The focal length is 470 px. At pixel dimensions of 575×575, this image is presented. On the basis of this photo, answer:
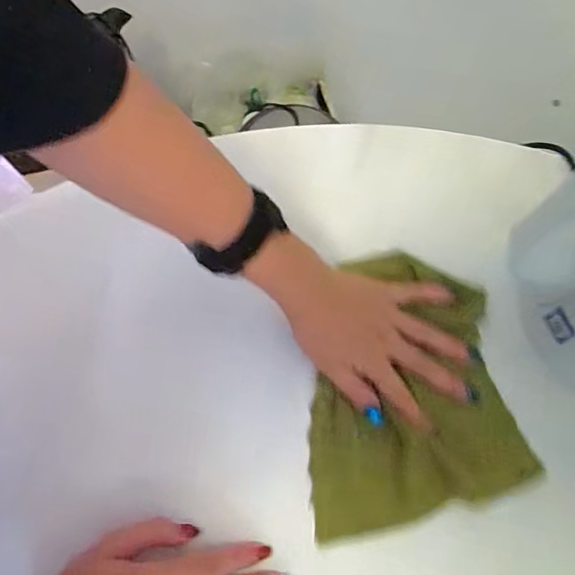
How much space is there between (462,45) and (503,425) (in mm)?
983

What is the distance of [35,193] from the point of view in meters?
0.44

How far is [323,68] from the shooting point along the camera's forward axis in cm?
123.2

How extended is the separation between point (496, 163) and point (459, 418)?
22.7 centimetres

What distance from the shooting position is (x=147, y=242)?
0.47m

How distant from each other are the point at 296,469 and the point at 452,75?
1.10m

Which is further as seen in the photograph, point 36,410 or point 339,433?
point 36,410

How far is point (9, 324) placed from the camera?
457 millimetres

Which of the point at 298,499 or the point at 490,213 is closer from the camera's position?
the point at 298,499

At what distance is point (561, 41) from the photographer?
1.00 meters

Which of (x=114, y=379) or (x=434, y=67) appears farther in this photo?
(x=434, y=67)

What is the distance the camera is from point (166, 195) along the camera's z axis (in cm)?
26.5

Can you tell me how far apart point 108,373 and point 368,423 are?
253 millimetres

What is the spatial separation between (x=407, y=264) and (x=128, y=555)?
30.8 cm

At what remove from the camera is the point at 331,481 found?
14.10 inches

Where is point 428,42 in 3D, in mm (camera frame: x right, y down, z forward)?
(321, -557, 1061)

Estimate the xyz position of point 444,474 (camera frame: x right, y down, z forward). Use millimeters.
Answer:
(117, 140, 349)

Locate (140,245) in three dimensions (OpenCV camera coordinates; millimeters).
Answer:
(-148, -42, 468)

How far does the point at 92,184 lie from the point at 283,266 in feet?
0.47

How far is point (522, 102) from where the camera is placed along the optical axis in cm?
114.1

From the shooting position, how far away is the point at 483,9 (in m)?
0.96

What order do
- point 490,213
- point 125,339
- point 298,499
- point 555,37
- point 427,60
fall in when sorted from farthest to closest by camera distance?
1. point 427,60
2. point 555,37
3. point 125,339
4. point 490,213
5. point 298,499

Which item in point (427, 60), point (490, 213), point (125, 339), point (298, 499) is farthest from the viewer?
point (427, 60)
